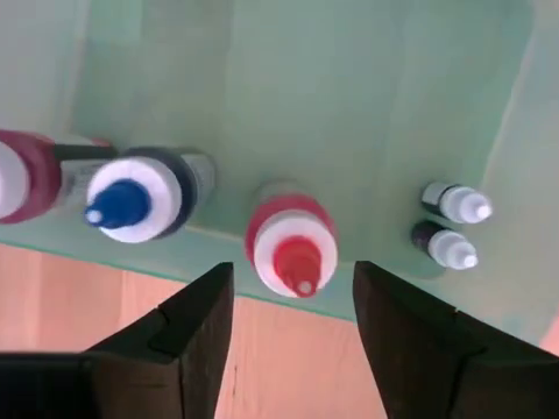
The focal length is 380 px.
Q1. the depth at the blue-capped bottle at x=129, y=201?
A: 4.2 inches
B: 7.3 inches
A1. A

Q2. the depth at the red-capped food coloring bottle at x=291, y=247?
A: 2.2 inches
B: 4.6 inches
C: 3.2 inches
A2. B

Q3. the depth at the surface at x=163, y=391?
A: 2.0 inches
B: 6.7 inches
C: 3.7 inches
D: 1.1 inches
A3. A

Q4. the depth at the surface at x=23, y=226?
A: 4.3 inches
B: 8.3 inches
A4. B

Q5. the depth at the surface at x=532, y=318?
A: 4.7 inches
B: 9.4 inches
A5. B

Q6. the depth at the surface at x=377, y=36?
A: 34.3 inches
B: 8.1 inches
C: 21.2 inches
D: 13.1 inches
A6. B

